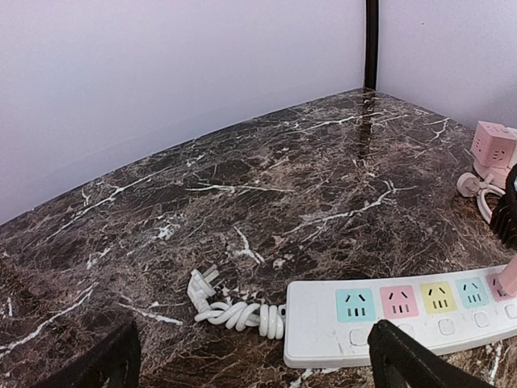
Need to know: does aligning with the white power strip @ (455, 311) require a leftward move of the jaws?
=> no
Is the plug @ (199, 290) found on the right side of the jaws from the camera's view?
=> no
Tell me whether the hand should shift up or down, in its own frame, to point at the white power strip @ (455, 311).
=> Shift down.
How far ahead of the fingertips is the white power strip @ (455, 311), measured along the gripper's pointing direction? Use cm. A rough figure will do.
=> Close to 7 centimetres.
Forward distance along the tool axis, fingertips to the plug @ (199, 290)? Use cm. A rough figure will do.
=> Around 14 centimetres to go.
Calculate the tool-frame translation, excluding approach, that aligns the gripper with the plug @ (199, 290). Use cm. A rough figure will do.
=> It's 5 centimetres left and 10 centimetres down in the gripper's frame.
